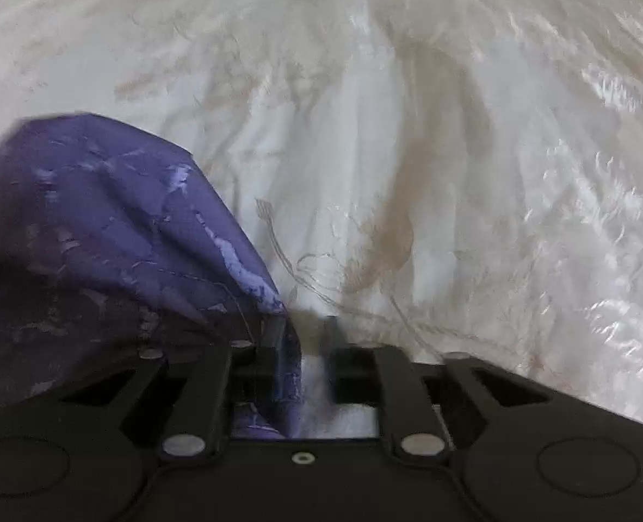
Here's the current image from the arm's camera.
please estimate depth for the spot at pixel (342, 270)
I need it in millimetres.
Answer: 141 mm
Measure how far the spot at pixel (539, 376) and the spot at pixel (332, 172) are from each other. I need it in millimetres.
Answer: 112 mm
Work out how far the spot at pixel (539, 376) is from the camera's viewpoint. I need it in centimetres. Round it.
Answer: 11 cm
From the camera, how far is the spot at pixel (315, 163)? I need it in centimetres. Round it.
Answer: 17 cm
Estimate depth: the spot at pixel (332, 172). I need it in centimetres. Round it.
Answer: 17 cm
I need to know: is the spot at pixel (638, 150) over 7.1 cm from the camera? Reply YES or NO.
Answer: YES
